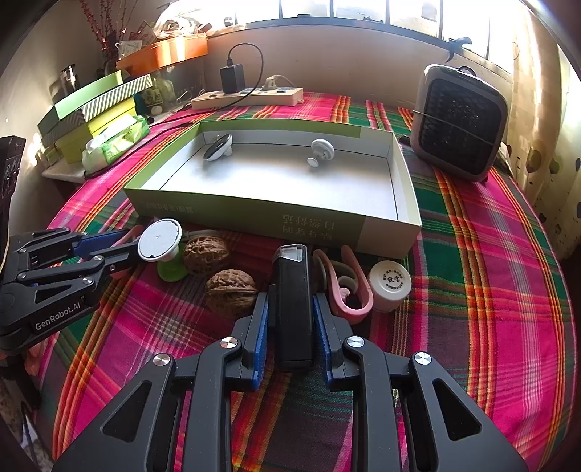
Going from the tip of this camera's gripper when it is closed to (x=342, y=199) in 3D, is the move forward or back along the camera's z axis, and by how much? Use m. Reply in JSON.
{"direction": "forward", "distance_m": 0.055}

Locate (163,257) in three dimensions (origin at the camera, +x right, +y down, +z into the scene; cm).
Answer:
(-7.4, 0.8, 11.8)

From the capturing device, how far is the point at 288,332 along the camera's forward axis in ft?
0.317

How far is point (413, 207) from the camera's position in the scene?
133mm

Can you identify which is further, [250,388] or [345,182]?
[345,182]

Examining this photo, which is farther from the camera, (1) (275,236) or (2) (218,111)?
(2) (218,111)

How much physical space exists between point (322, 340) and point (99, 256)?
144mm

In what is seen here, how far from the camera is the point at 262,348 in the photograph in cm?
8.2

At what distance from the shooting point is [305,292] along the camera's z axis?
0.349ft

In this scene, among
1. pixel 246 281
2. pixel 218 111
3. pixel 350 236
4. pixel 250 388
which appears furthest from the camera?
pixel 218 111

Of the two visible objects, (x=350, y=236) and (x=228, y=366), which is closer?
(x=228, y=366)

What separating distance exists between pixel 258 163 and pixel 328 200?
0.091 meters

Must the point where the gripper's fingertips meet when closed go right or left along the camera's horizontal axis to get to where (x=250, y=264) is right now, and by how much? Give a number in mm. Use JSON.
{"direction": "left", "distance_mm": 27}

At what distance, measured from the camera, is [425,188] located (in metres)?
0.199

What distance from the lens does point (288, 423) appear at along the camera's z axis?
86 mm

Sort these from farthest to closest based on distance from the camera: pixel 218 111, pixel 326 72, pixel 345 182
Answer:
pixel 326 72 > pixel 218 111 > pixel 345 182

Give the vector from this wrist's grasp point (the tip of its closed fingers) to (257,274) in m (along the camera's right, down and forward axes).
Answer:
(-0.022, -0.017, 0.014)

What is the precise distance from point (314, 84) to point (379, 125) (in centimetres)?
29.6

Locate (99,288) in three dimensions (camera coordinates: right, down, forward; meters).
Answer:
(-0.112, 0.027, 0.095)

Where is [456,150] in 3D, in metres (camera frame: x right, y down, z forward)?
(0.195, -0.108, 0.190)

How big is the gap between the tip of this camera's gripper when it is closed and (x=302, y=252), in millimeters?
34

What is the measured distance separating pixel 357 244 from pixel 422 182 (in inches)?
5.37

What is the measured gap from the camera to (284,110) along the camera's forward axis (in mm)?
351

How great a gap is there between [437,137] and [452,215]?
0.102 metres

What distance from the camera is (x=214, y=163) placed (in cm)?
23.3

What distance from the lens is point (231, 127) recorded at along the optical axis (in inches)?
9.60

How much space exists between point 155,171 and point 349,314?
221 mm
